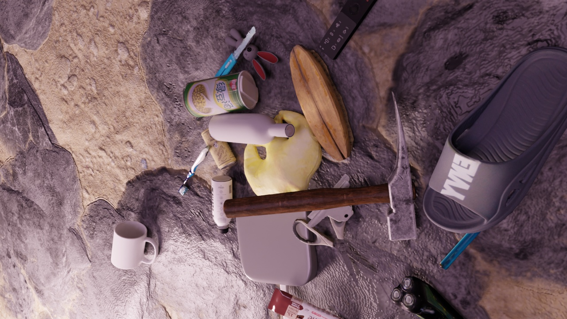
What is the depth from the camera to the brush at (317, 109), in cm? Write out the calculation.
Edges: (294, 46), (348, 157)
Physical size across the view ≈ 19.7 cm
Size in the image = √((348 − 294)² + (157 − 46)²) = 123 px
Focal length ≈ 410 px
Distance = focal length × physical size ÷ size in the image = 410 × 19.7 ÷ 123 = 65.7 cm
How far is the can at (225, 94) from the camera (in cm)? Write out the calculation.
Edges: (183, 100), (258, 89)
Physical size across the view ≈ 13.6 cm
Size in the image = √((258 − 183)² + (100 − 89)²) = 76 px
Distance = focal length × physical size ÷ size in the image = 410 × 13.6 ÷ 76 = 73.4 cm
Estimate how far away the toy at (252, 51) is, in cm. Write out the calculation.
Edges: (230, 29), (276, 63)
Physical size across the view ≈ 9.9 cm
Size in the image = √((276 − 230)² + (63 − 29)²) = 57 px
Distance = focal length × physical size ÷ size in the image = 410 × 9.9 ÷ 57 = 71.2 cm
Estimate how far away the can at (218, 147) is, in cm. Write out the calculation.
Edges: (207, 128), (227, 167)
Physical size across the view ≈ 8.4 cm
Size in the image = √((227 − 207)² + (167 − 128)²) = 44 px
Distance = focal length × physical size ÷ size in the image = 410 × 8.4 ÷ 44 = 78.3 cm
